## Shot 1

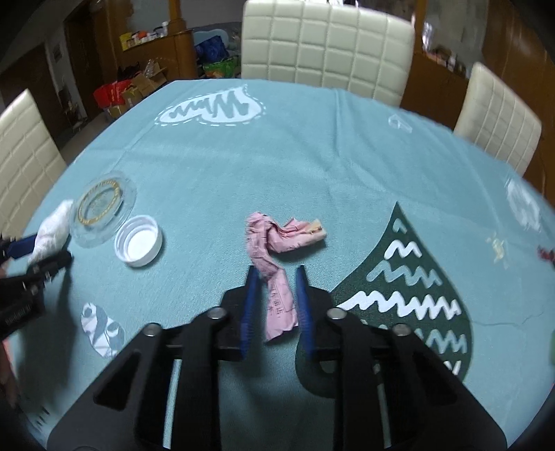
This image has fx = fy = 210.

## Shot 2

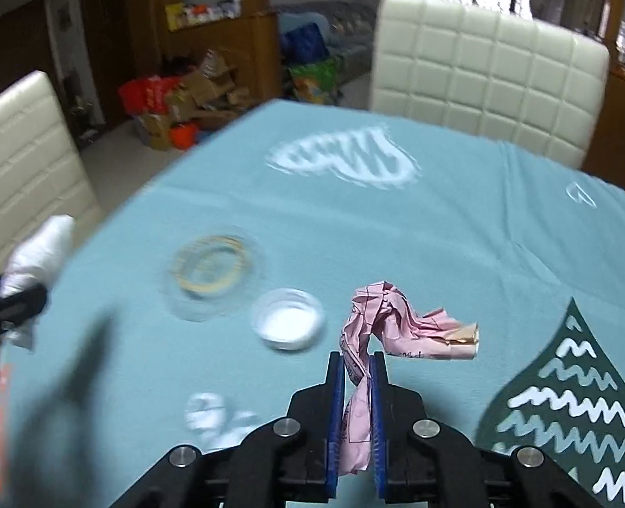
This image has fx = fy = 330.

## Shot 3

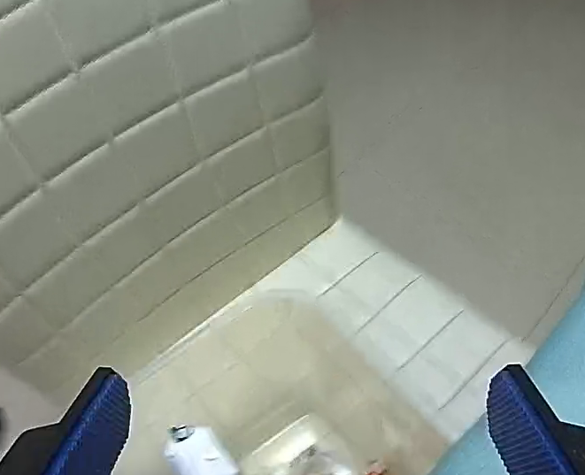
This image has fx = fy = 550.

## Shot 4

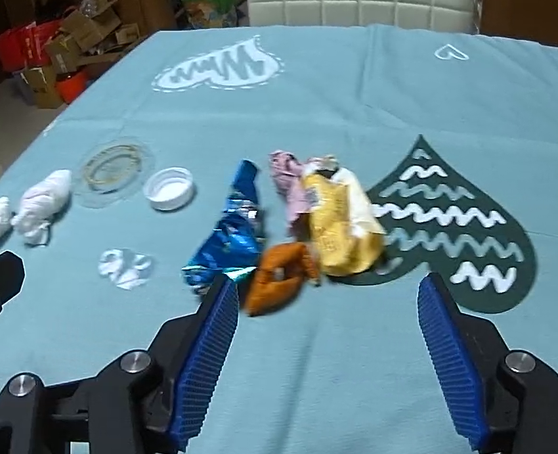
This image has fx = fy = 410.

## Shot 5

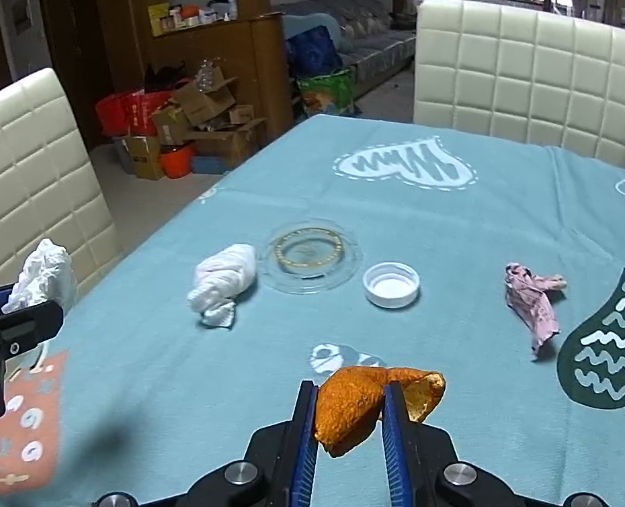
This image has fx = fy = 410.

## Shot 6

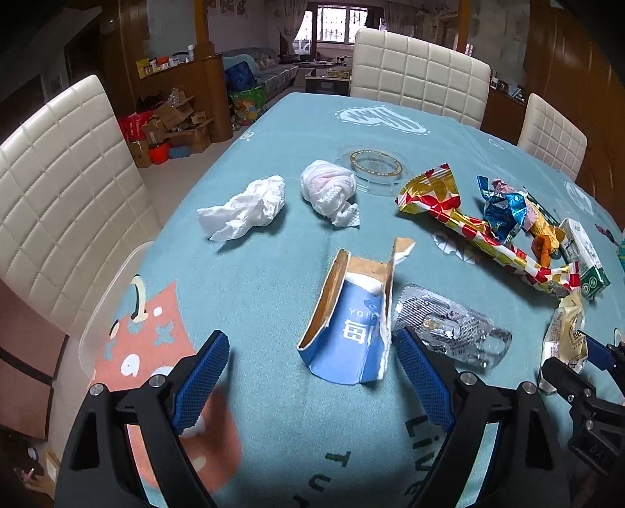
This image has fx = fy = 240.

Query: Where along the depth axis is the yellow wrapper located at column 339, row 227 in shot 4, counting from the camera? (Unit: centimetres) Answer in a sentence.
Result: It's 25.1 centimeters away.
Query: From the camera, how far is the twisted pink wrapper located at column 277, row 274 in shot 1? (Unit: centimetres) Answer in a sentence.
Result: The camera is 10.9 centimeters from the twisted pink wrapper located at column 277, row 274 in shot 1.
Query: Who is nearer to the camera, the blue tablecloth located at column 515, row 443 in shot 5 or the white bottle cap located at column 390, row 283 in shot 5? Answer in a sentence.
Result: The blue tablecloth is the nearer one.
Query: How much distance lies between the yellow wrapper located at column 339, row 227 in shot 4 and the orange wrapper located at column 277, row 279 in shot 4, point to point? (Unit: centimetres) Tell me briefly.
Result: Approximately 5.2 centimeters.
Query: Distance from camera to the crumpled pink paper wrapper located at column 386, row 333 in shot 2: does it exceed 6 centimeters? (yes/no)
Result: yes
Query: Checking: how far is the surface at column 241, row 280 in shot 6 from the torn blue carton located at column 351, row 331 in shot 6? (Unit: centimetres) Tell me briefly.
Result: About 7.6 centimeters apart.
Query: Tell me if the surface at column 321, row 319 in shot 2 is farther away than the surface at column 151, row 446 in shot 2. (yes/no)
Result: yes
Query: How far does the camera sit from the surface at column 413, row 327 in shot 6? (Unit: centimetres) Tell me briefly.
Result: Estimated at 11.7 centimeters.
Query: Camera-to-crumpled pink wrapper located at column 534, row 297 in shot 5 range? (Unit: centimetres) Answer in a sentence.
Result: That's 24.9 centimeters.
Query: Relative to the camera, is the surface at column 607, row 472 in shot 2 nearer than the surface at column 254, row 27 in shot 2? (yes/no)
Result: yes
